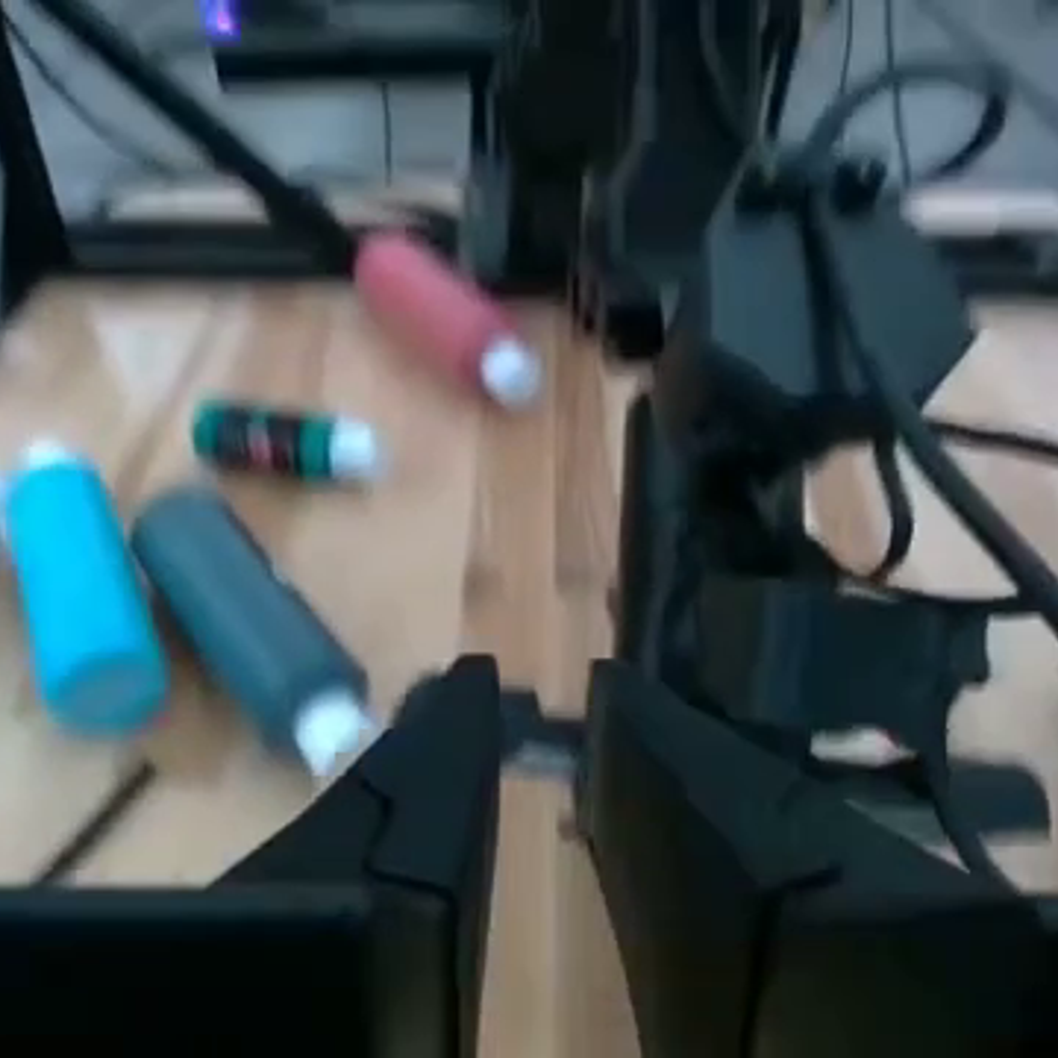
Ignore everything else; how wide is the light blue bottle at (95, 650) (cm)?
around 4.6 cm
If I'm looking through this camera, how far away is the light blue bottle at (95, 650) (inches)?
around 14.5 in
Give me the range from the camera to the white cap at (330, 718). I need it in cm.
around 35.5 cm
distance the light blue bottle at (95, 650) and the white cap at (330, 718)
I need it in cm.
around 9.6 cm
